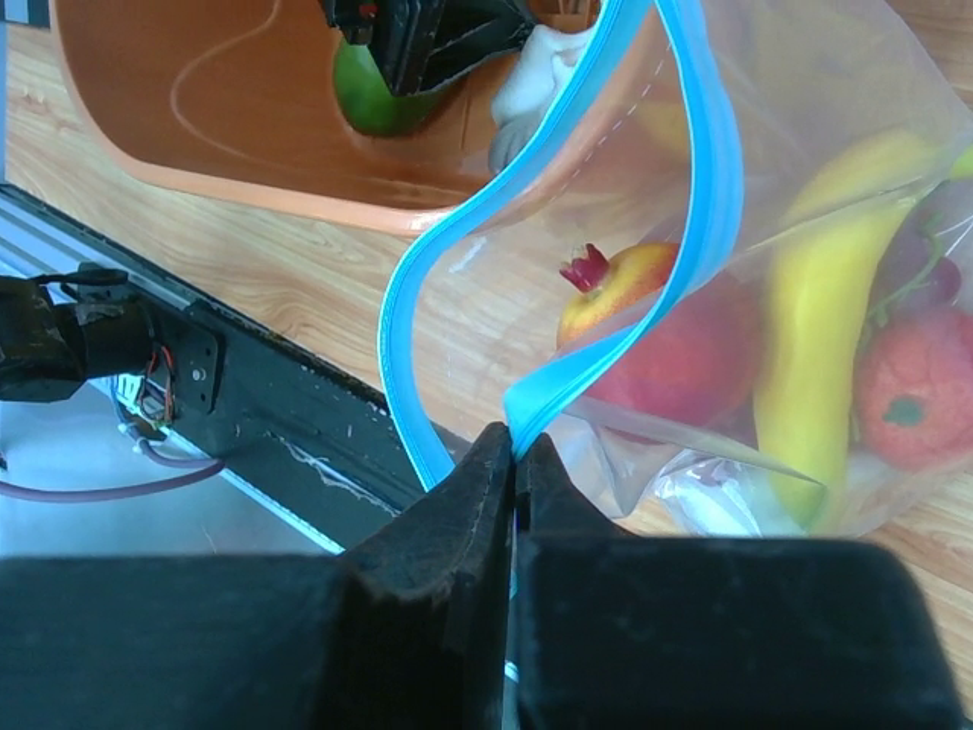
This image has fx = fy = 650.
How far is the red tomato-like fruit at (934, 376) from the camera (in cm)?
27.4
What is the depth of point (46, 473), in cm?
69.5
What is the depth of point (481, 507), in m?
0.10
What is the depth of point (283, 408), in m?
0.49
